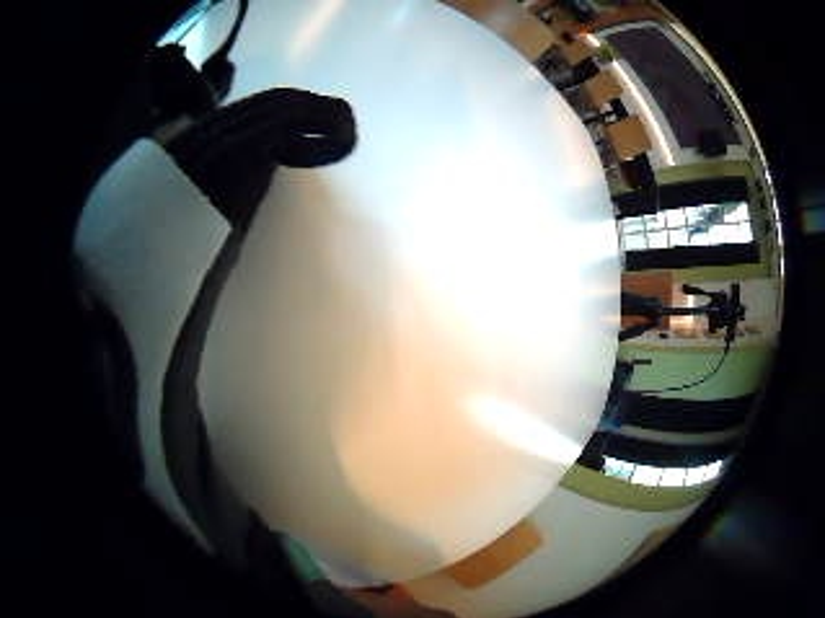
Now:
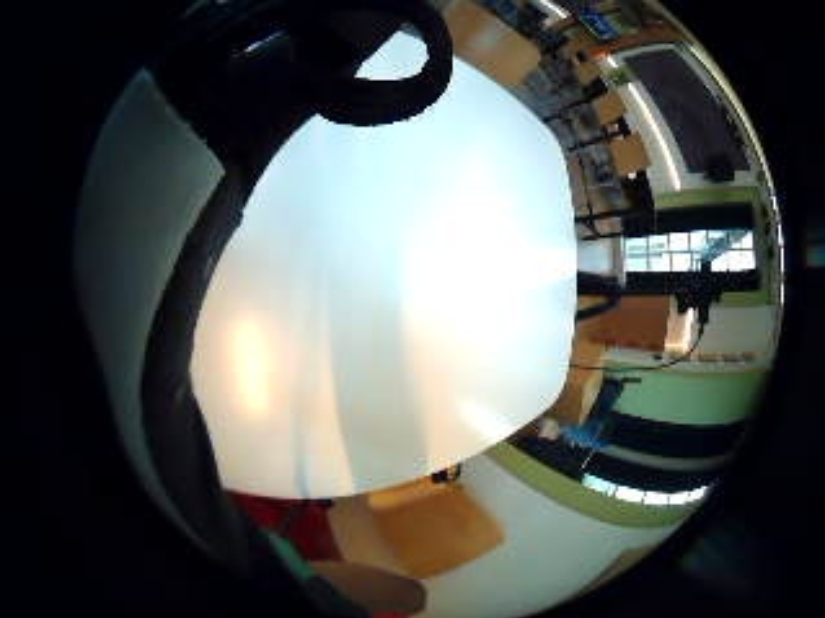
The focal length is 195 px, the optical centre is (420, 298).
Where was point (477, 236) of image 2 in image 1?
[595, 314]
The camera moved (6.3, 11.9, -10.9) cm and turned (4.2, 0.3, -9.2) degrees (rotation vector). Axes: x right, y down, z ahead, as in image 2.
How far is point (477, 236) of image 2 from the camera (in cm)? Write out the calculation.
Match in image 1: (595, 314)
Lens distortion: too large to triangulate
Estimated depth ≈ 22.7 cm
